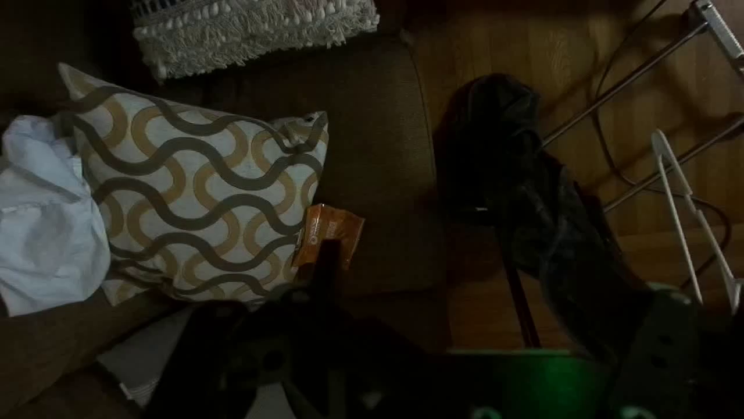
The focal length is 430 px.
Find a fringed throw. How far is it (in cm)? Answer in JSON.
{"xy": [256, 35], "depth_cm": 75.4}
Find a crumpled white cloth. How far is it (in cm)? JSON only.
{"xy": [46, 215], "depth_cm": 69.9}
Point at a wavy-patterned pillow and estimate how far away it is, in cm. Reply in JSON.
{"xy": [197, 198], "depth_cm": 76.4}
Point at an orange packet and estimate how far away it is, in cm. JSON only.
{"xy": [340, 224], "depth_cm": 89.2}
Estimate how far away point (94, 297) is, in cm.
86.4
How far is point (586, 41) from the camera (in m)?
1.139
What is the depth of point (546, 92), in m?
1.195
